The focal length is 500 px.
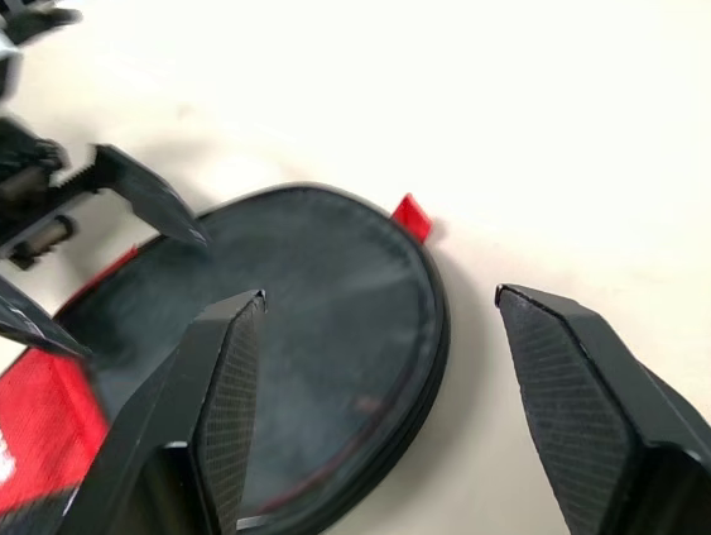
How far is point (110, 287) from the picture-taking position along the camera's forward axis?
25.5 cm

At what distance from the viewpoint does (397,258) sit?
0.748ft

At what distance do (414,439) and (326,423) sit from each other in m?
0.03

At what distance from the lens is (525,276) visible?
0.23 meters

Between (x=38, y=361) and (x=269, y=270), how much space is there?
0.12 m

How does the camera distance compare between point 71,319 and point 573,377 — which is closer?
point 573,377

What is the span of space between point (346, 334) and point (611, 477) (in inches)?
5.77

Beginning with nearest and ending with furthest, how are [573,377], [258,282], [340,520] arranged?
[573,377] < [340,520] < [258,282]

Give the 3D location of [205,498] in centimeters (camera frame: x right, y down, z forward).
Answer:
(-1.9, 3.0, 6.2)

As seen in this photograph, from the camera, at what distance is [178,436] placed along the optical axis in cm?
5.9

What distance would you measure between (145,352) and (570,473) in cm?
20.0

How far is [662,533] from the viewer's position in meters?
0.06

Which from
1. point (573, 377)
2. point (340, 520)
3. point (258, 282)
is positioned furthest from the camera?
point (258, 282)

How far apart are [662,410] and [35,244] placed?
0.877 ft

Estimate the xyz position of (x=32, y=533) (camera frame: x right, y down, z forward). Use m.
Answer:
(-0.123, 0.101, 0.182)

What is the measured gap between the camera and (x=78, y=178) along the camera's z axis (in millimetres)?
245

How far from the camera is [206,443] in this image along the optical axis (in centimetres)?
6.3

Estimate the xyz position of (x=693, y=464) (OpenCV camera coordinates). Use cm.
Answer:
(4.0, 2.3, 5.9)

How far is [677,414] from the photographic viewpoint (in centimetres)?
6.4

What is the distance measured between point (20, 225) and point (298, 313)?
13.9 cm

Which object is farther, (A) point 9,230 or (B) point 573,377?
(A) point 9,230

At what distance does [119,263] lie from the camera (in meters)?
0.26
